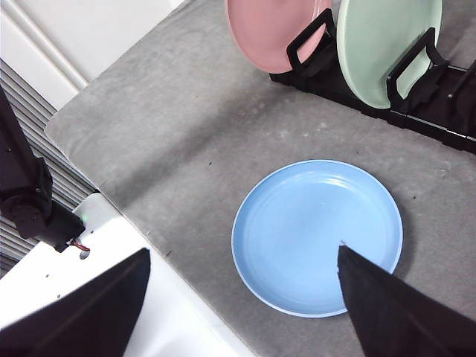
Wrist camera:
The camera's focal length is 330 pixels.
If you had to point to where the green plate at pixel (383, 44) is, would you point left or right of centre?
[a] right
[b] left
a
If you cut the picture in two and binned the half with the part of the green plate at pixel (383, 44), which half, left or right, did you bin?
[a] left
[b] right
b
